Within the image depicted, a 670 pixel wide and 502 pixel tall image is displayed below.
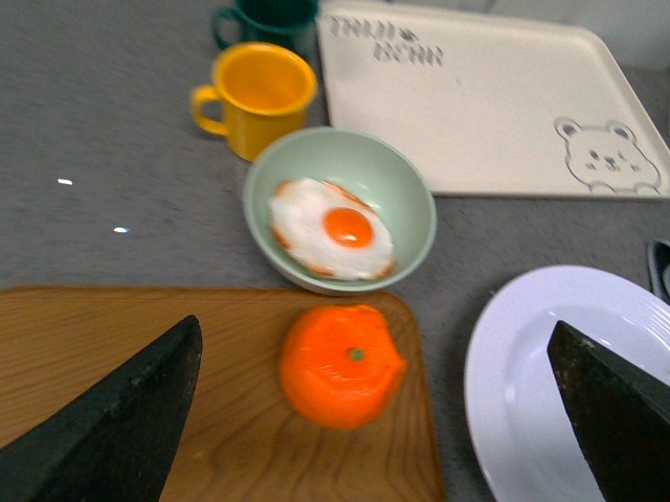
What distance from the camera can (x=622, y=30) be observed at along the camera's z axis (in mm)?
524

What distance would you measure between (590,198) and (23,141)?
1.700ft

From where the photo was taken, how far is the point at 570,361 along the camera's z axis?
0.093 meters

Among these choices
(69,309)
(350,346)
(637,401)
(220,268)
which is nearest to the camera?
(637,401)

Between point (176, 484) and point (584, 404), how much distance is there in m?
0.226

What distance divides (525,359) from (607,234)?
0.186m

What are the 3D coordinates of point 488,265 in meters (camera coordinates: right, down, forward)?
(0.133, 0.007, 0.360)

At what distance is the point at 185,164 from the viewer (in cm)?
34.9

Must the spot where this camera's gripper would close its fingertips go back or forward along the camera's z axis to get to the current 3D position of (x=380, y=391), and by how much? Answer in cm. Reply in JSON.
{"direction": "forward", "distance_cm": 12.3}

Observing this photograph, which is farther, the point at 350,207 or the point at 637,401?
the point at 350,207

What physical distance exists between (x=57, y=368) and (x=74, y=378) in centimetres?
1.2

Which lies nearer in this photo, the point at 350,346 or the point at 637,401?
the point at 637,401

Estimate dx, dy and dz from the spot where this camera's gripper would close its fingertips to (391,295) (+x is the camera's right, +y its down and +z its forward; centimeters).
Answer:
(3.2, 1.0, 21.2)

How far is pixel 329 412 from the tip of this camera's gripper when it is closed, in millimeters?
137

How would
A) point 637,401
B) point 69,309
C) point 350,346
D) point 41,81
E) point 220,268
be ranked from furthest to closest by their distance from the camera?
point 41,81, point 220,268, point 69,309, point 350,346, point 637,401

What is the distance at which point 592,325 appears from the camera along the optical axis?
0.330 meters

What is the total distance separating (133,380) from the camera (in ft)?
0.246

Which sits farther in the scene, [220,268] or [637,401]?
[220,268]

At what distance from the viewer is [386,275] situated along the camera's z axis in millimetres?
295

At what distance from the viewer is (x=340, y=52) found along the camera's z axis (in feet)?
1.481

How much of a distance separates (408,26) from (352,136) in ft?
0.849

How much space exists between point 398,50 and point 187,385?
0.472 metres

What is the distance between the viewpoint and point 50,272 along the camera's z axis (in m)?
0.285

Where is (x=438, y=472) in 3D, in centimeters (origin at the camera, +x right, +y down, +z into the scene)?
(6.6, 13.7, 26.4)

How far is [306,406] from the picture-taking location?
0.749 feet

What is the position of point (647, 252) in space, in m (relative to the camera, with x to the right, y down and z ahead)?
(0.304, -0.005, 0.402)

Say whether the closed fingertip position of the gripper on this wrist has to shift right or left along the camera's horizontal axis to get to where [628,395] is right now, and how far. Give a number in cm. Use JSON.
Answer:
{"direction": "right", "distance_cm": 4.4}
